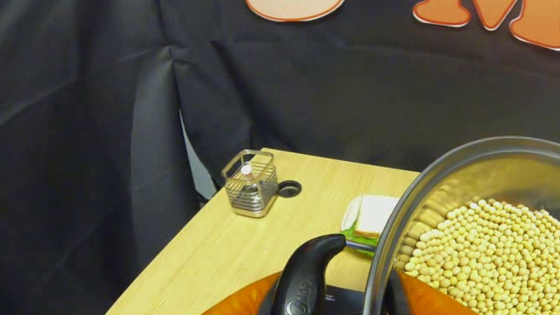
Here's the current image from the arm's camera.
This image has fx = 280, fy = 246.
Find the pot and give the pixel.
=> [514, 186]
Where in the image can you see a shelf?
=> This photo doesn't show any shelf.
